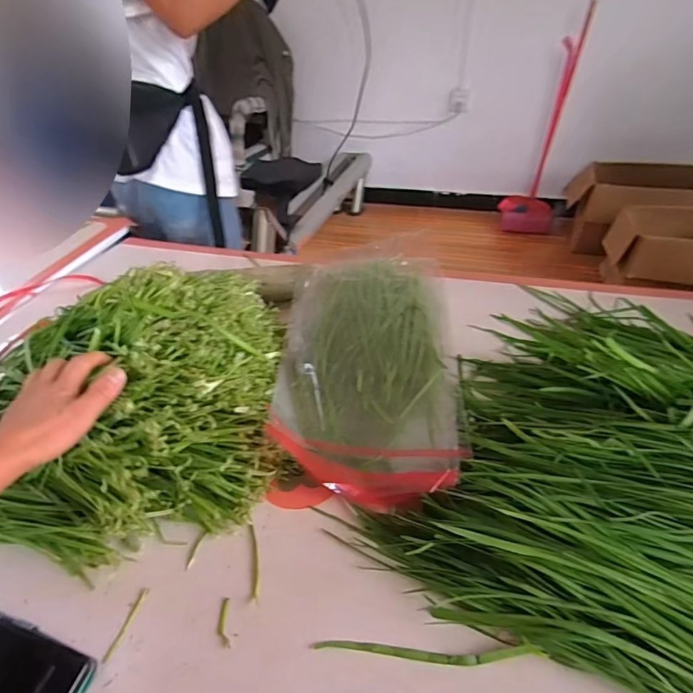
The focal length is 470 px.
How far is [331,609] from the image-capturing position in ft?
1.184

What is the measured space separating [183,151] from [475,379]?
772 millimetres

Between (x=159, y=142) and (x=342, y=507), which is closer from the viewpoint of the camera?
(x=342, y=507)

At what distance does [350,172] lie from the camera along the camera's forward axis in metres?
2.725

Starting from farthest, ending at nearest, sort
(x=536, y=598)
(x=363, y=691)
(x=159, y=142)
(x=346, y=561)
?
(x=159, y=142)
(x=346, y=561)
(x=536, y=598)
(x=363, y=691)

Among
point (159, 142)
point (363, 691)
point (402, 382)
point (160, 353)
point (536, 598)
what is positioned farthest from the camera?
point (159, 142)

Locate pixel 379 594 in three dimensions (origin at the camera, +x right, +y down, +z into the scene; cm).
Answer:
(2.7, 21.3, 37.1)

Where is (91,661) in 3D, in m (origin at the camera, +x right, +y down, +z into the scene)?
(-0.199, 0.246, 0.313)

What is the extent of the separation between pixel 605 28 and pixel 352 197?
123.0 centimetres

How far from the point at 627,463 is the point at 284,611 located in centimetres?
32.1

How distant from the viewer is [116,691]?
308mm

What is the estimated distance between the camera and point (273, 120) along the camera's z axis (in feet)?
8.667

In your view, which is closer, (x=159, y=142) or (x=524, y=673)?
(x=524, y=673)

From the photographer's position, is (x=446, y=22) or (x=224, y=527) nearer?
(x=224, y=527)

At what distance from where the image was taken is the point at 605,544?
0.365 meters

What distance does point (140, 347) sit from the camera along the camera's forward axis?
42.2 cm

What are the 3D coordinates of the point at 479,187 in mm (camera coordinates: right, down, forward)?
(680, -793, 2687)

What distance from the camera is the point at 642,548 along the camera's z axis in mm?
359

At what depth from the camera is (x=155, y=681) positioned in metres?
0.315

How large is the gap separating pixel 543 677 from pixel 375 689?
122 mm

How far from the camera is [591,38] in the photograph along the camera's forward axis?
2154 millimetres

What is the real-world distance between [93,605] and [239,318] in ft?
1.058

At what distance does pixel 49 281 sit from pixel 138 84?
1.315 feet
